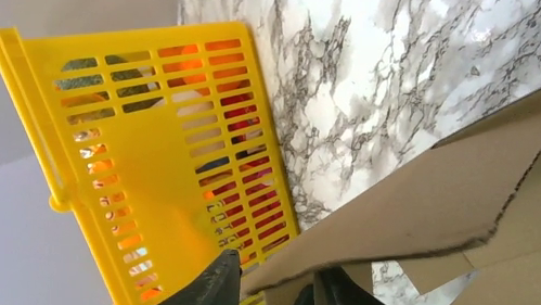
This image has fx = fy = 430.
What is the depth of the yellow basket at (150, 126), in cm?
44.1
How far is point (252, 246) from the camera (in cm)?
51.1
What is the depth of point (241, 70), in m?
0.47
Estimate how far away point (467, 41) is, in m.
0.24
